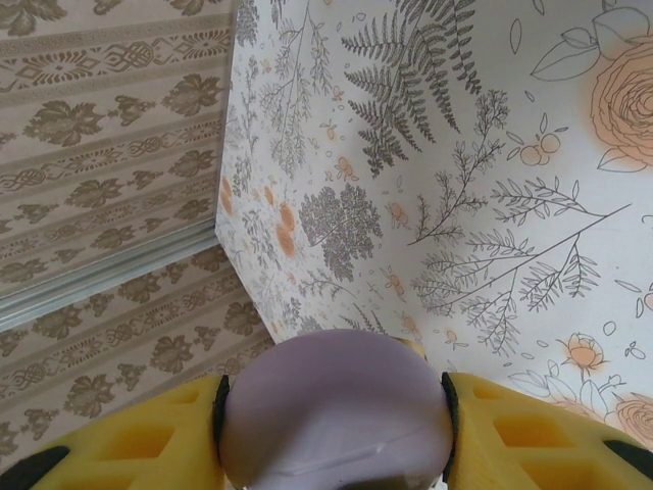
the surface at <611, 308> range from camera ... 173 mm
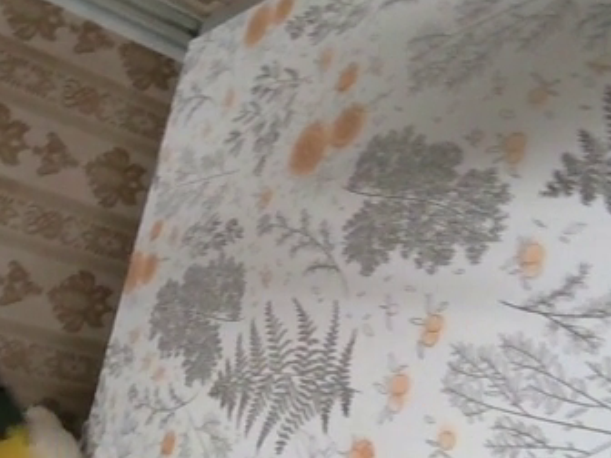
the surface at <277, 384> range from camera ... 453 mm
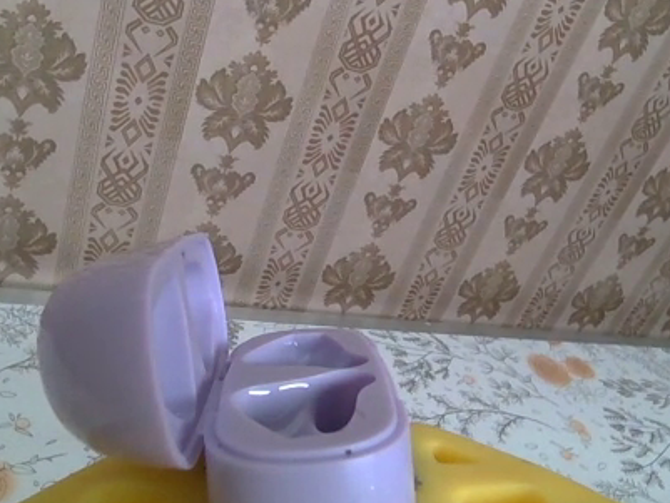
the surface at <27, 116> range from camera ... 407 mm
